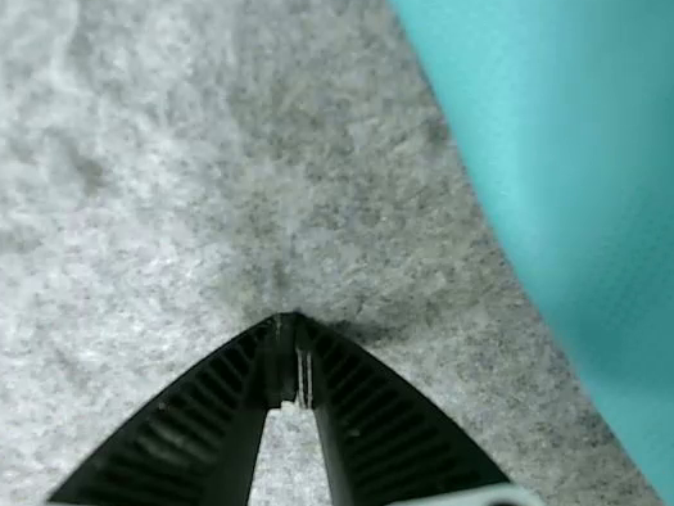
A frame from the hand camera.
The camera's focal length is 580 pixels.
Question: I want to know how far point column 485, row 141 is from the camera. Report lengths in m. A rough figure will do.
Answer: 0.11 m

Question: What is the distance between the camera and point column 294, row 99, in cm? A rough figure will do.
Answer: 11 cm

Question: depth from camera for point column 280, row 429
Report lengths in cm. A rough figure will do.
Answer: 15 cm

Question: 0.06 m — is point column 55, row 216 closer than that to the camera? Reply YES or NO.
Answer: NO

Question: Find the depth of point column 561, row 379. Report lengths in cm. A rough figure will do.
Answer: 16 cm

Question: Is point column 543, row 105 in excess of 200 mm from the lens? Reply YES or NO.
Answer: NO

